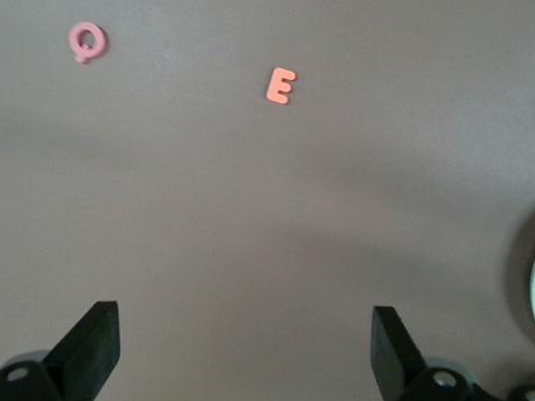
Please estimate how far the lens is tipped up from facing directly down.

Roughly 13°

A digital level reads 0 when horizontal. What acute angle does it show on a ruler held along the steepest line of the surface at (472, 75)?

Roughly 0°

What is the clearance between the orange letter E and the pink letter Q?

Roughly 16 cm

